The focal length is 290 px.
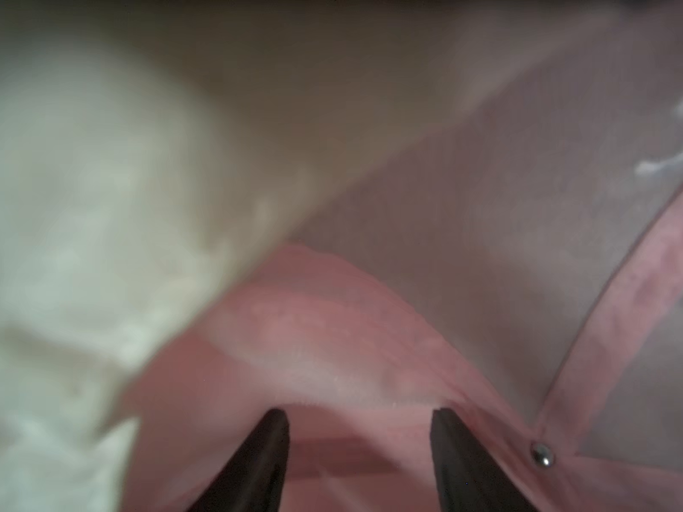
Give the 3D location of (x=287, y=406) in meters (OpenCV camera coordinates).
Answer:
(-0.022, 0.058, 0.119)

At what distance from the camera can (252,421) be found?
4.73 inches

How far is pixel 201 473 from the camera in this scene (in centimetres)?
12.1

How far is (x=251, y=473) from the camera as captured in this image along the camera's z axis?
0.248ft

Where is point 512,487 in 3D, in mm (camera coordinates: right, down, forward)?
(37, 47, 61)

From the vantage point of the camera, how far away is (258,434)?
0.086 meters

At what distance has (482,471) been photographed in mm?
64

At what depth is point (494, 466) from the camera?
65mm

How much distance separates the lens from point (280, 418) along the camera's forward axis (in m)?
0.097

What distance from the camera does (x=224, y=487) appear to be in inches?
2.70

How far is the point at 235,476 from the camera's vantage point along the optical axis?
72 millimetres

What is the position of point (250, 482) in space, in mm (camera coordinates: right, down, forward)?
(-24, 55, 75)
